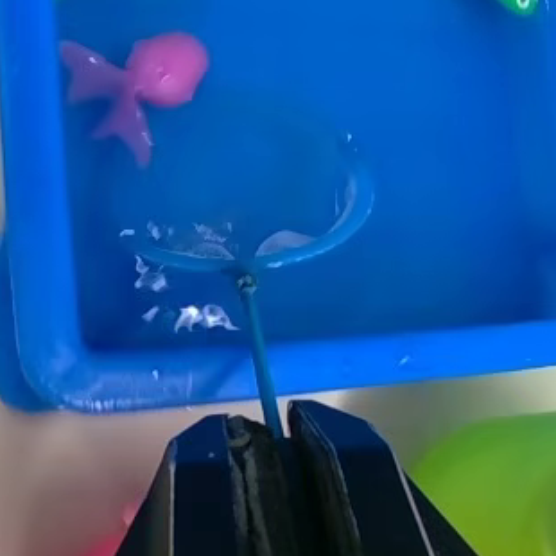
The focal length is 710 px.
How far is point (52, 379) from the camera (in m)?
0.119
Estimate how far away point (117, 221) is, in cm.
19.0
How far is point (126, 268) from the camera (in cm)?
19.1
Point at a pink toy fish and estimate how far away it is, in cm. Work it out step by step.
Position in the image: (167, 65)
Endpoints: (71, 41), (174, 106)
Size in pixels = √((174 − 71)² + (106 − 41)²) = 122 px
Physical size ≈ 3.1 cm
Distance from the camera = focal length × physical size / size in pixels = 710 × 3.1 / 122 = 18.0 cm
